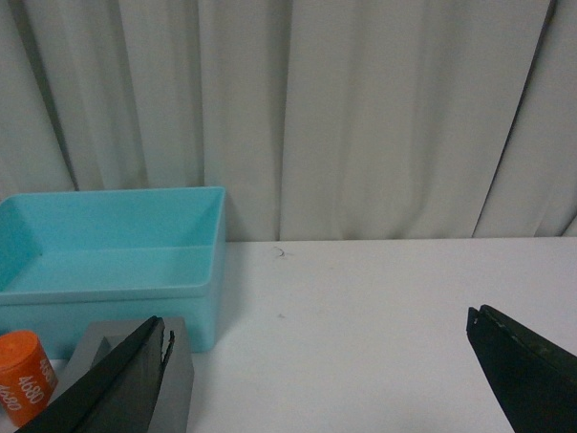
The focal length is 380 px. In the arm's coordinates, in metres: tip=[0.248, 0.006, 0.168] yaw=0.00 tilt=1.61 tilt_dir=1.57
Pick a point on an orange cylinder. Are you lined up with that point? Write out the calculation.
Orange cylinder: at (13, 363)
Where the gripper would land if lowered vertically: below the picture
Offset right in the picture ≈ -0.228 m
Offset up in the picture ≈ 0.148 m
Picture right, in the arm's axes = (cos(yaw), sin(yaw)) = (cos(0.00), sin(0.00)) = (1.000, 0.000)
Picture up, in the arm's axes = (-sin(yaw), cos(yaw)) = (0.000, 1.000)
Move = offset right × picture right + offset up × picture up = -0.228 × (1.000, 0.000) + 0.148 × (0.000, 1.000) = (-0.228, 0.148) m
Goal = tip + move = (0.248, 0.006) + (-0.228, 0.148) = (0.020, 0.154) m
Distance to move = √((-0.228)² + 0.148²) = 0.272 m
Lined up (within 0.02 m)? 0.272 ≥ 0.02, so no
